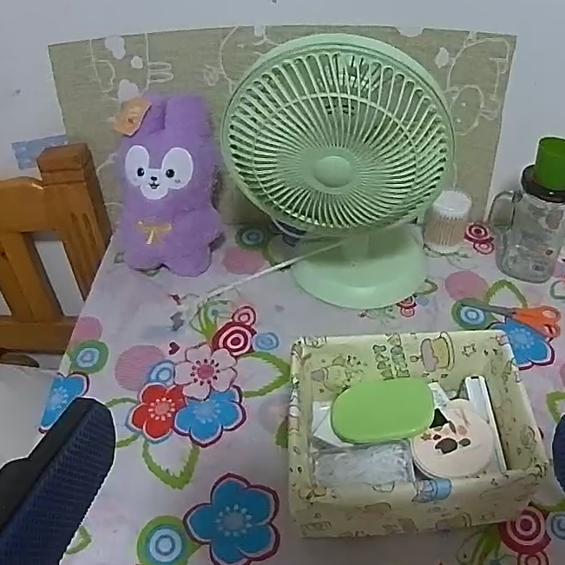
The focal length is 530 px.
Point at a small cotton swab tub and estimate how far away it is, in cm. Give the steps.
Pixel: (448, 220)
Edge pixels: (436, 251), (457, 190)
Span in pixels = √((457 - 436)² + (251 - 190)²) = 65 px
True span ≈ 8.8 cm
Distance from the camera = focal length · true span / span in pixels = 530 · 8.8 / 65 = 71.8 cm
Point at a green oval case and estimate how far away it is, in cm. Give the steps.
Pixel: (383, 409)
Edge pixels: (331, 417), (434, 405)
Span in pixels = √((434 - 331)² + (417 - 405)²) = 104 px
True span ≈ 9.3 cm
Distance from the camera = focal length · true span / span in pixels = 530 · 9.3 / 104 = 47.4 cm
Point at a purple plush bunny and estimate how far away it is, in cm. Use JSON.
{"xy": [164, 183], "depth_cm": 61.6}
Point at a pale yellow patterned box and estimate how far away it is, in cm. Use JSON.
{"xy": [394, 504], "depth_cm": 35.6}
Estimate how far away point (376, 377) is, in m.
0.492
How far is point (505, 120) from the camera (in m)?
0.688
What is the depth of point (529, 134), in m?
0.704
